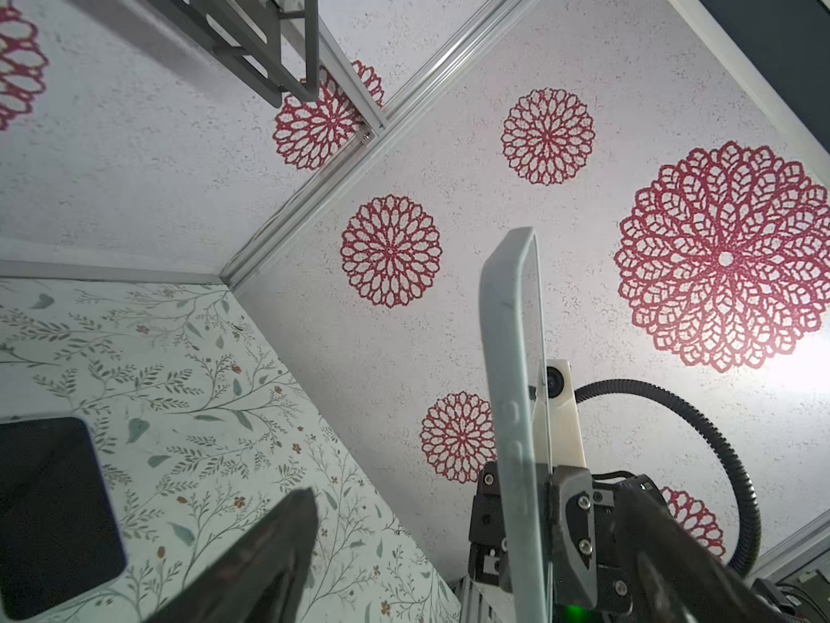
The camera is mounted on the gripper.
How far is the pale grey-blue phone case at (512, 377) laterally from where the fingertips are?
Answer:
0.5 inches right to line up with the pale grey-blue phone case at (512, 377).
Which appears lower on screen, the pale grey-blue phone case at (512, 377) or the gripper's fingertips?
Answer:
The gripper's fingertips are lower in the photo.
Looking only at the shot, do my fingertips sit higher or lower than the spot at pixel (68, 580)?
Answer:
The fingertips are higher in the shot.
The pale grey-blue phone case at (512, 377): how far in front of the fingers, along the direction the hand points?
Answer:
About 0.6 inches, forward only.
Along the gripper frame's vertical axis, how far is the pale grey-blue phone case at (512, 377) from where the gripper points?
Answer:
1.1 inches up in the tool frame.
